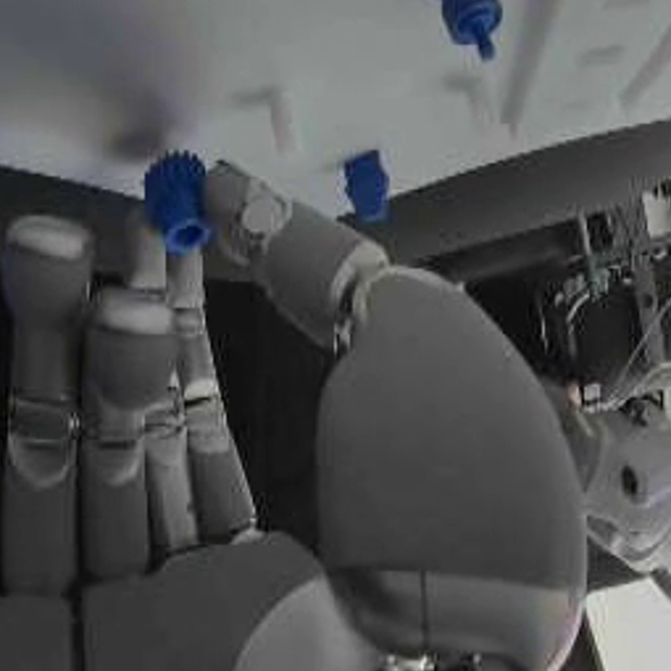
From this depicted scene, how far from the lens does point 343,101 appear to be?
4.62 inches

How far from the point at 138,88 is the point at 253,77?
0.111 feet

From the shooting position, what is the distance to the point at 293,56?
8.9 centimetres

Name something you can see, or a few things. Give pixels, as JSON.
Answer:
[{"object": "small blue gear", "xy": [177, 201]}]

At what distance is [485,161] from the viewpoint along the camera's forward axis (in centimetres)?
21.2

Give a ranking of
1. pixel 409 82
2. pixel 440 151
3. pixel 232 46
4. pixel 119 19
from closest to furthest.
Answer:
1. pixel 119 19
2. pixel 232 46
3. pixel 409 82
4. pixel 440 151

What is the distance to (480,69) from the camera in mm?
113

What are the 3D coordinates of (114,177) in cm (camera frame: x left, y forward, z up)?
(8.3, 11.3, 5.0)

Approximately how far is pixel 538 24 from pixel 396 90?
0.173 feet

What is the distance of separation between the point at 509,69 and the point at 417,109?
39mm

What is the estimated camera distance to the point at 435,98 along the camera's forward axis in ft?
0.42

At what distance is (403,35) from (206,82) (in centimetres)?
5.9

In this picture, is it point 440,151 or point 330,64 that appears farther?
point 440,151

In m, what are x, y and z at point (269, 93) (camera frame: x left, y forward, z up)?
(0.019, 0.102, 0.062)

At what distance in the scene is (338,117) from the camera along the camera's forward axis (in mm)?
127

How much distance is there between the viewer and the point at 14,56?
48 millimetres

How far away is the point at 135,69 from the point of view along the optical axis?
7.2 centimetres

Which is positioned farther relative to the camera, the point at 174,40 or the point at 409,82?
the point at 409,82
